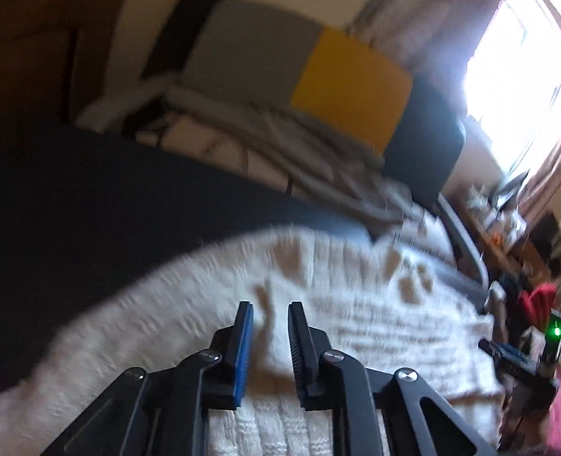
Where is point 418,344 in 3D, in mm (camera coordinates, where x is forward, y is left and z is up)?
(169, -120, -98)

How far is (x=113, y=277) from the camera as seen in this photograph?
122 millimetres

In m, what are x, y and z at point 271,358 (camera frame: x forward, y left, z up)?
(0.127, 0.005, -0.075)

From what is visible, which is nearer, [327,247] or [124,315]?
[124,315]

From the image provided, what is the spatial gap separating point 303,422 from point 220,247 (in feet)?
0.425

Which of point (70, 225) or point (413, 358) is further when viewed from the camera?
point (413, 358)

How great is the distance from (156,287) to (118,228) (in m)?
0.060

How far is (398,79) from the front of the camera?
571mm

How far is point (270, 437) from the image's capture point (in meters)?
0.093

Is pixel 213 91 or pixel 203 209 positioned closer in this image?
pixel 203 209

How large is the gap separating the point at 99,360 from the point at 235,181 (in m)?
0.192

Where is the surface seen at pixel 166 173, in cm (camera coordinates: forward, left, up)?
(20.4, 10.4, 5.1)

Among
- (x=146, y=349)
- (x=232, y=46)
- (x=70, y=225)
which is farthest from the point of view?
(x=232, y=46)

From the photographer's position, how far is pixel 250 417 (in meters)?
0.099

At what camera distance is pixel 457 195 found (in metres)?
0.760

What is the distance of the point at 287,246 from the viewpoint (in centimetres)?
19.1

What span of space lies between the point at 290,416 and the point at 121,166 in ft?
0.771

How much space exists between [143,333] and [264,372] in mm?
70

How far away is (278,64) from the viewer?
538 millimetres

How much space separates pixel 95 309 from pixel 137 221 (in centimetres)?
7.6

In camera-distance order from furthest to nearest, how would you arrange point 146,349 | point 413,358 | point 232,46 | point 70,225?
point 232,46, point 413,358, point 70,225, point 146,349

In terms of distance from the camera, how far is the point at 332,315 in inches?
6.46

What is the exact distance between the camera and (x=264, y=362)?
0.124 metres
